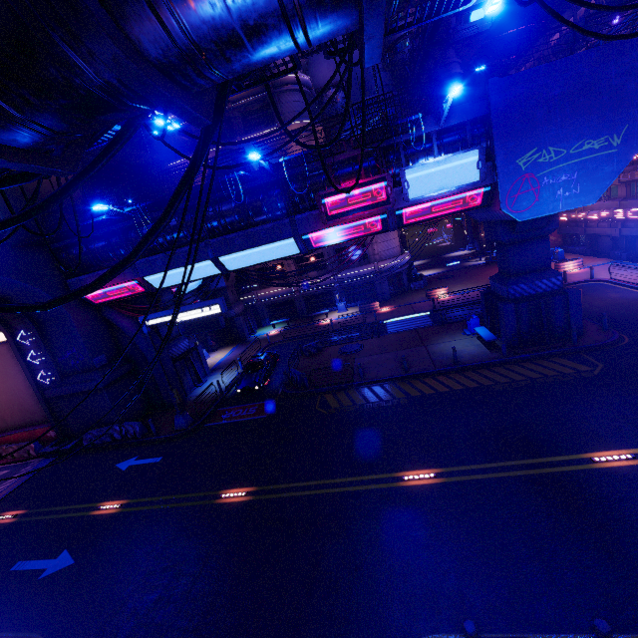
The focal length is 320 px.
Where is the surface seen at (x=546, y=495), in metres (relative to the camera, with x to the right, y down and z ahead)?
(7.00, 5.44, 9.80)

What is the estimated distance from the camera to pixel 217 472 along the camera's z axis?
49.2 ft

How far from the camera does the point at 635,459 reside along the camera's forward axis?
403 inches

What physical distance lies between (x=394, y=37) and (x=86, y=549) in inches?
2321

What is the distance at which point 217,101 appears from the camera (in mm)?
3361

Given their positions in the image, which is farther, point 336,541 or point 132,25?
point 336,541

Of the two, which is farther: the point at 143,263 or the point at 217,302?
the point at 143,263

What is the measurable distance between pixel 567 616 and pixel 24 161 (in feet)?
39.4

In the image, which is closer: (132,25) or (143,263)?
(132,25)

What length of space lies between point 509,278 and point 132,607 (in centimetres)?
2220

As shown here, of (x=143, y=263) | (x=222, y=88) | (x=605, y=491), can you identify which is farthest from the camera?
(x=143, y=263)

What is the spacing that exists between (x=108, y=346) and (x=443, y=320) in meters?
25.6

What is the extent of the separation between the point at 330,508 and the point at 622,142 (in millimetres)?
19203

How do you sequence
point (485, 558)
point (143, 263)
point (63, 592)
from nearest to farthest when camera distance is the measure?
point (485, 558)
point (63, 592)
point (143, 263)

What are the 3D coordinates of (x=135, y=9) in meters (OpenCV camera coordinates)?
(-1.06, -1.79, 1.85)

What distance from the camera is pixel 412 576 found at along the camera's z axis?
8.58 meters

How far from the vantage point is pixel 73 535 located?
13.3m

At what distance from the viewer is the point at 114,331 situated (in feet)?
73.9

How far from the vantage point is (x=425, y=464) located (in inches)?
483

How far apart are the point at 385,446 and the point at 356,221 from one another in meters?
10.9

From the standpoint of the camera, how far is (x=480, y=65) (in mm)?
26781

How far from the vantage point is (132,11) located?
1.85m

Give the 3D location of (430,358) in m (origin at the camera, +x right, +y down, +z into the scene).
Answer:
(7.09, 2.51, 20.34)
